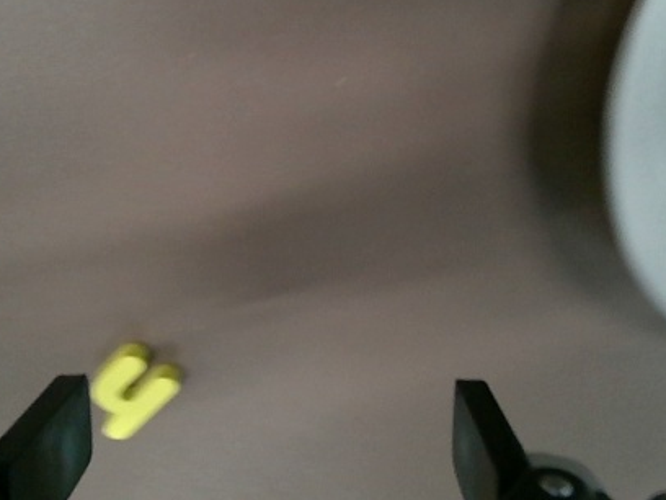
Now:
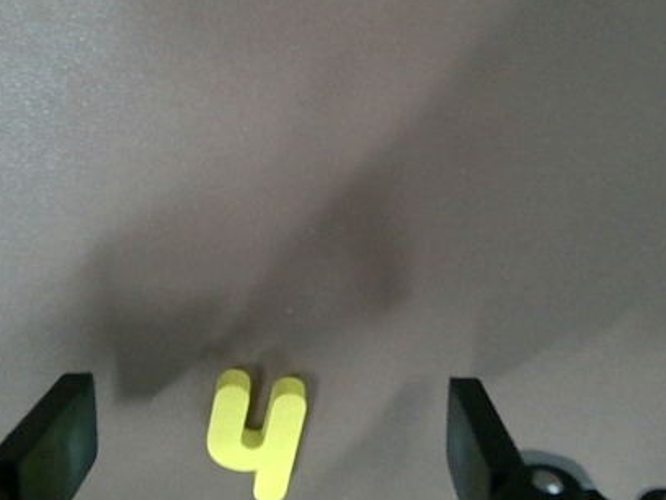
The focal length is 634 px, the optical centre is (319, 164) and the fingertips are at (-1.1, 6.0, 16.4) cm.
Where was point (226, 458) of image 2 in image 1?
[105, 398]
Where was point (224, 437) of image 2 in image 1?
[107, 387]
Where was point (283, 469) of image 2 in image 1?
[140, 418]
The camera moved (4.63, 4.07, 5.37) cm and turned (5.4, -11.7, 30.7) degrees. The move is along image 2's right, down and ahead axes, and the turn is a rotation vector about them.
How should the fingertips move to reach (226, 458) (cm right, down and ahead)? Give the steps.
Same point in image 1: (105, 398)
Lens distortion: small
Corrected for the turn = (105, 398) rotated by (-5.4, 11.7, -30.7) degrees = (395, 504)
Parallax in x = 395 − 226 = 169 px
Pixels from centre = 395 − 319 = 76 px
Depth = (focal length × move right − pixels from centre × move ahead) ÷ parallax = (634 × 4.63 − 76 × 5.37) ÷ 169 = (2935.42 − 408.12) ÷ 169 = 2527.3 ÷ 169 = 15.0 cm
Right of the camera = (x − centre x) × depth ÷ focal length = (226 − 319) × 15.0 ÷ 634 = -2.2 cm
Down from the camera = (y − centre y) × depth ÷ focal length = (458 − 164) × 15.0 ÷ 634 = 7.0 cm
Offset = (right, down, depth) − fingertips = (-2.2, 7.0, 15.0) − (-1.1, 6.0, 16.4) = (-1.1, 1.0, -1.4) cm
Between the fingers? yes
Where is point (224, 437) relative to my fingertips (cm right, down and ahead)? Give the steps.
Same point in image 1: (107, 387)
Lens distortion: small
Corrected for the turn = (107, 387) rotated by (-5.4, 11.7, -30.7) degrees = (391, 493)
Parallax in x = 391 − 224 = 167 px
Pixels from centre = 391 − 319 = 72 px
Depth = (focal length × move right − pixels from centre × move ahead) ÷ parallax = (634 × 4.63 − 72 × 5.37) ÷ 167 = (2935.42 − 386.64) ÷ 167 = 2548.78 ÷ 167 = 15.3 cm
Right of the camera = (x − centre x) × depth ÷ focal length = (224 − 319) × 15.3 ÷ 634 = -2.3 cm
Down from the camera = (y − centre y) × depth ÷ focal length = (437 − 164) × 15.3 ÷ 634 = 6.6 cm
Offset = (right, down, depth) − fingertips = (-2.3, 6.6, 15.3) − (-1.1, 6.0, 16.4) = (-1.2, 0.6, -1.1) cm
Between the fingers? yes
